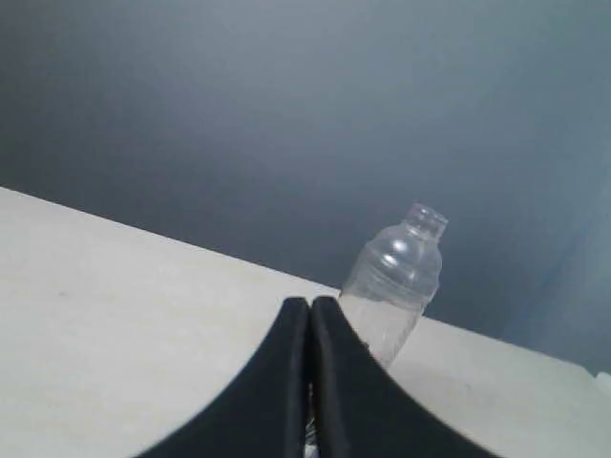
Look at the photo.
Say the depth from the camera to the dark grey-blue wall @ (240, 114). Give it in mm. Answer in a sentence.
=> The camera is 927 mm from the dark grey-blue wall @ (240, 114).
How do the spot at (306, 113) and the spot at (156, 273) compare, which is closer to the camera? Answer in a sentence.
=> The spot at (156, 273) sits closer.
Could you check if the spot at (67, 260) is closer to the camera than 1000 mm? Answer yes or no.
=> Yes.
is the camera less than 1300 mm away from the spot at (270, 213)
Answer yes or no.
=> Yes.
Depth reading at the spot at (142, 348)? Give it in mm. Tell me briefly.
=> Looks like 465 mm.
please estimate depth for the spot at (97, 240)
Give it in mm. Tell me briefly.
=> 618 mm or so.
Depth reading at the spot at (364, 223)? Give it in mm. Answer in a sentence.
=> The camera is 1083 mm from the spot at (364, 223).
